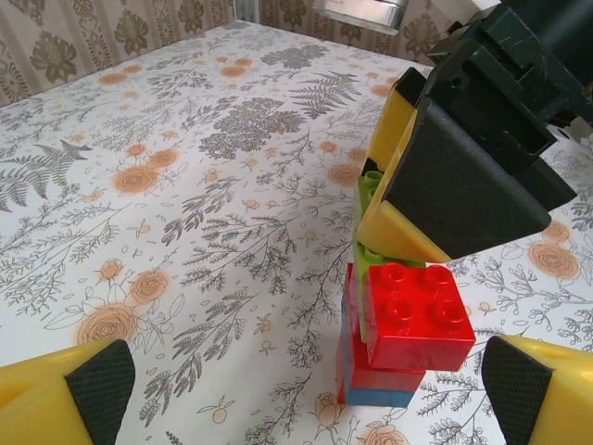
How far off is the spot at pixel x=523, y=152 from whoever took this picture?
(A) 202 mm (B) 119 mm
(B)
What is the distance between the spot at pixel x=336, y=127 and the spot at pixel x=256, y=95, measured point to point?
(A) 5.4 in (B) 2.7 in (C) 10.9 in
(A)
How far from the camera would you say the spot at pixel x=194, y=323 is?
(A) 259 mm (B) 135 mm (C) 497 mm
(A)
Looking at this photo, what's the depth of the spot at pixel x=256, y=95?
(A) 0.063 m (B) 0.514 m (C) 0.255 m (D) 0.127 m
(B)
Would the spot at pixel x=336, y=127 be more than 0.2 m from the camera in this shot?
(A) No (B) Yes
(B)
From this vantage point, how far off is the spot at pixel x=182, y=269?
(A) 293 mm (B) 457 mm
(A)
